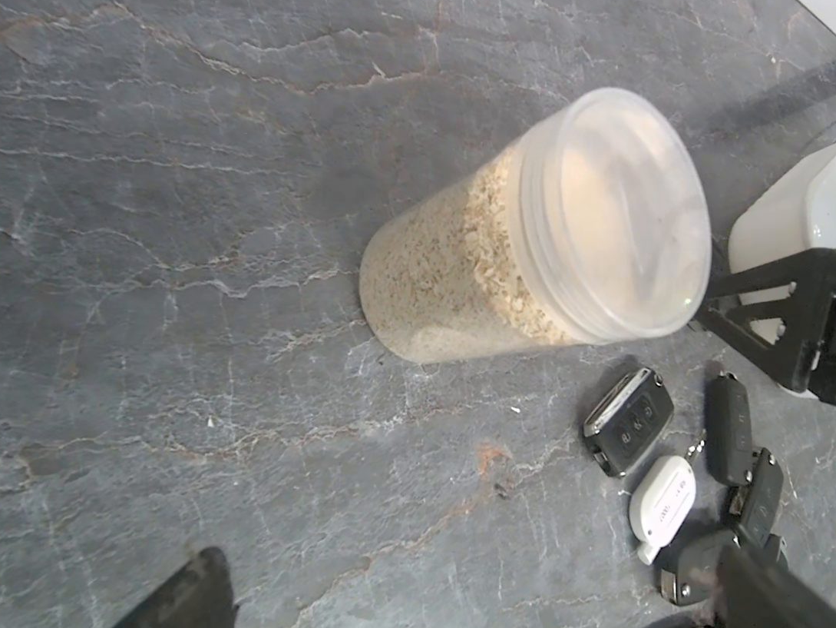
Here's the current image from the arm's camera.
Can you tell me how I should move the hand, sideways, vertically and forward or back, to get to the frosted cup?
right: 2.0 cm, then up: 3.8 cm, then forward: 4.8 cm
For alignment with the black car key at <631, 413>, what lateral step should the arm take?
right: 8.4 cm
How far forward along the gripper's pointing direction does the black car key at <631, 413> sit relative to the gripper's fingertips?
15.3 cm
